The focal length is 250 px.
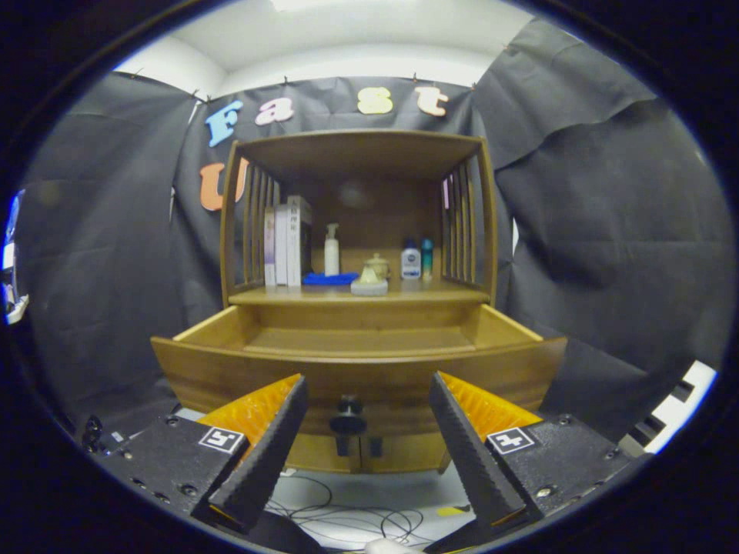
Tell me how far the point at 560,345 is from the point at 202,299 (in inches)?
56.48

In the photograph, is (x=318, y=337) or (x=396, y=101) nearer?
(x=318, y=337)

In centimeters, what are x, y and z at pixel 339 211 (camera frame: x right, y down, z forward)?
(-9.9, -24.3, 78.0)

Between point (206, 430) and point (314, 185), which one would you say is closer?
point (206, 430)

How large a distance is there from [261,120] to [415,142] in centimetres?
111.5

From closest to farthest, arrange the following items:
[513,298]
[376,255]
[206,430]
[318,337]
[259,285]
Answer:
[206,430] < [318,337] < [259,285] < [376,255] < [513,298]

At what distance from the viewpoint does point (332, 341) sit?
1.662 feet

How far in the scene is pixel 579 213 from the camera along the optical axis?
555 mm

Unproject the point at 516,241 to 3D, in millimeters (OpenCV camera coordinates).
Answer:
(691, -192, 1008)

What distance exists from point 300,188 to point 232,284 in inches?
18.36

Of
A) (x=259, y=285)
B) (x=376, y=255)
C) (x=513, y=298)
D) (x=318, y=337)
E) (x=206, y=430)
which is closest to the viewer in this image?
(x=206, y=430)

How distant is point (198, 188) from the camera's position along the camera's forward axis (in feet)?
3.397

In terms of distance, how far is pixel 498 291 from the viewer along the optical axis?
1045 millimetres

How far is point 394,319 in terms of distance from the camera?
556 millimetres

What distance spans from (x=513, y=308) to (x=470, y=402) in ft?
3.521

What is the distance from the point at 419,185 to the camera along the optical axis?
773mm

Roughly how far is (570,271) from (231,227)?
40.03 inches

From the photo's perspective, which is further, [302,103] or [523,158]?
[302,103]

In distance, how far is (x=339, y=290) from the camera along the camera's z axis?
570 millimetres

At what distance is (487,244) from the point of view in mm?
469

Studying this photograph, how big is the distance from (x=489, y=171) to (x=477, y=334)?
39.0 centimetres

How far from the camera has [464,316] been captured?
53.6 centimetres

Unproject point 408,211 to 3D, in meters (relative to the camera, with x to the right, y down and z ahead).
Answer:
(0.126, -0.248, 0.781)
